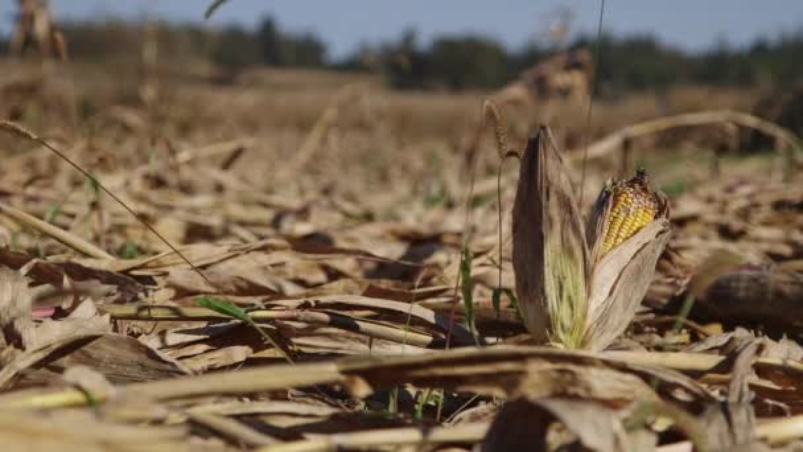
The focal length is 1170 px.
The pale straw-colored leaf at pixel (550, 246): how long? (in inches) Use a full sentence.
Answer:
Lengthwise, the pale straw-colored leaf at pixel (550, 246) comes in at around 7.3 inches.
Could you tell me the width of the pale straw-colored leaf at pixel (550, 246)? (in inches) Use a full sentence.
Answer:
From the image, the width of the pale straw-colored leaf at pixel (550, 246) is estimated at 2.4 inches.
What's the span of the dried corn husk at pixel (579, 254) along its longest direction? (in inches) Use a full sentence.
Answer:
The overall length of the dried corn husk at pixel (579, 254) works out to 7.8 inches.
